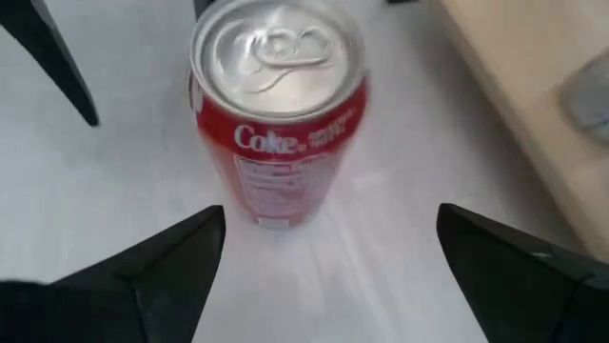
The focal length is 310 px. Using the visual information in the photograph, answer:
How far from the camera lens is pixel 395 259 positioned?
195 mm

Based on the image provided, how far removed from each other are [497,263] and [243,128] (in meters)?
0.080

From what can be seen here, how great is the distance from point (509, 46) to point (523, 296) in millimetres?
200

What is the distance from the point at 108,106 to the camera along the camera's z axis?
0.219m

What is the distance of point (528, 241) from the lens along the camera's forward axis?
0.077 meters

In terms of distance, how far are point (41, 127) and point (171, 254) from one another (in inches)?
8.17

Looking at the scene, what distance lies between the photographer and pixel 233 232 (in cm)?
19.3

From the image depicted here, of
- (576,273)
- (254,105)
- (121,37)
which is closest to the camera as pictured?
(576,273)

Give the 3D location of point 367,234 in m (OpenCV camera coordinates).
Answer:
(0.042, 0.042, 0.200)

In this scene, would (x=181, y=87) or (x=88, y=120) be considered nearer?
(x=88, y=120)

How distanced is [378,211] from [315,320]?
7.9cm

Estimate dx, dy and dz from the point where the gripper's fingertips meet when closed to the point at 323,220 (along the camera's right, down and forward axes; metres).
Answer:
(0.003, 0.014, 0.091)

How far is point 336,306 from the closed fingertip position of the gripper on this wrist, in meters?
0.096

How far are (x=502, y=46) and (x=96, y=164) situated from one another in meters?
0.284

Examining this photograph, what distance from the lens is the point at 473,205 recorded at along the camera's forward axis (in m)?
0.214

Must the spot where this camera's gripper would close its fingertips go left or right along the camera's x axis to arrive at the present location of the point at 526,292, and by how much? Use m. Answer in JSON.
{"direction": "right", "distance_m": 0.041}

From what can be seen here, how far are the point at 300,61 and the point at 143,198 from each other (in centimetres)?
15.0

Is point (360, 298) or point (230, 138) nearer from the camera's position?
point (230, 138)

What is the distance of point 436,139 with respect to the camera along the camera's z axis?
232 millimetres

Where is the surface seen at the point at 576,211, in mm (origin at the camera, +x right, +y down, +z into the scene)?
(156, 24, 174)

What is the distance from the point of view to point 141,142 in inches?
8.29

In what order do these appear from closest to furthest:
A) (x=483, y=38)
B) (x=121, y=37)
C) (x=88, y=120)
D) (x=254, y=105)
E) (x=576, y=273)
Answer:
(x=576, y=273), (x=254, y=105), (x=88, y=120), (x=483, y=38), (x=121, y=37)

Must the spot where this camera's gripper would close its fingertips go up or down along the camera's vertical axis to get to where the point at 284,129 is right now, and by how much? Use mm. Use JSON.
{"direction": "up", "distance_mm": 31}

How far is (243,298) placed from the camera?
17.9cm

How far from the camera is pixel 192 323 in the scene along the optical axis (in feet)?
0.274

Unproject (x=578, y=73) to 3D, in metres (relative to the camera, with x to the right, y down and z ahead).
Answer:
(0.178, -0.063, 0.198)

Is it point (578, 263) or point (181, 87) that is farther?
point (181, 87)
